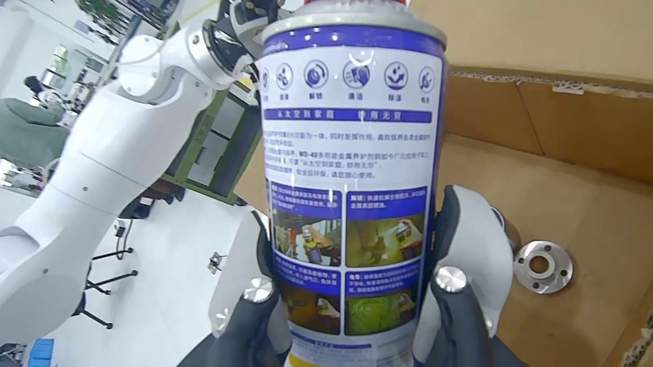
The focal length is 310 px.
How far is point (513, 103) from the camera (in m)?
0.281
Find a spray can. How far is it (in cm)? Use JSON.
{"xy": [353, 72], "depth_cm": 7.8}
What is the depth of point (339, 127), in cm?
8.2
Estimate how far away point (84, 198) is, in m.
0.342
